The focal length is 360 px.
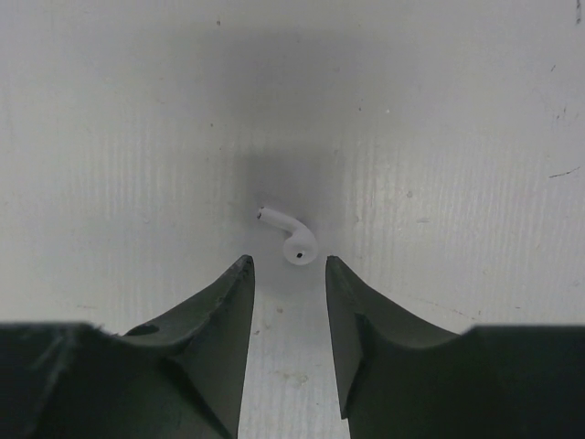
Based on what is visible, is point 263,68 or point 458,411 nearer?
point 458,411

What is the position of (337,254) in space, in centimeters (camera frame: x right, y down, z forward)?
(2.1, 1.5, 16.9)

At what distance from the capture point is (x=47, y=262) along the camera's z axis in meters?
0.171

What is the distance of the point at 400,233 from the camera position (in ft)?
0.546

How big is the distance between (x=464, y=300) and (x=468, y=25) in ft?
0.408

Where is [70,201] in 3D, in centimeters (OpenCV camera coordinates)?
(-10.4, -1.0, 16.5)

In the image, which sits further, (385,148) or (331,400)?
(331,400)

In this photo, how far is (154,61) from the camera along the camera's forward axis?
0.153 meters

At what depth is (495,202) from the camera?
16.3 centimetres

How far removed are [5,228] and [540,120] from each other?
0.825 ft

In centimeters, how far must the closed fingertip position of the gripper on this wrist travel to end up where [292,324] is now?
4.2

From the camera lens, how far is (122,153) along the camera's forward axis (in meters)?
0.160

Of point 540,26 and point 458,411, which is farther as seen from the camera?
point 540,26

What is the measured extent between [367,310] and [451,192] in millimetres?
98

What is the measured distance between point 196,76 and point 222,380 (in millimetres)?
126

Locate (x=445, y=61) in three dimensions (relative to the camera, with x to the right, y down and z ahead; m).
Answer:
(0.065, -0.069, 0.152)

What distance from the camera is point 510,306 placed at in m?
0.173

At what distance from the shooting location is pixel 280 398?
184mm

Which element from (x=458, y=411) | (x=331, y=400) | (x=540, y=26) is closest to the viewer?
(x=458, y=411)

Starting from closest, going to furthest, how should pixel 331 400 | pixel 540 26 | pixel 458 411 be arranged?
pixel 458 411 → pixel 540 26 → pixel 331 400

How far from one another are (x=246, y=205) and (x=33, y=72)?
10.9 cm

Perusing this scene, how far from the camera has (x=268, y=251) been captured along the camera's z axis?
0.553 feet

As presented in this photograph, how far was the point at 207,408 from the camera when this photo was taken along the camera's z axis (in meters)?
0.069

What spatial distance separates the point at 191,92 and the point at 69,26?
58mm

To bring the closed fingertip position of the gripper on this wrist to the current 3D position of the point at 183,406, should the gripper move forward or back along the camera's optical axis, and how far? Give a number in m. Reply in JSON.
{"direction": "back", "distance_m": 0.089}

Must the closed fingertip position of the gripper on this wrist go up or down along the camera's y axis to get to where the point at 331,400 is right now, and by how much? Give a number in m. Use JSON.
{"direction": "down", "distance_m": 0.075}

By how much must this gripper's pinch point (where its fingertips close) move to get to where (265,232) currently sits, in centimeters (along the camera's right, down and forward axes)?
(-1.2, -1.3, 1.8)
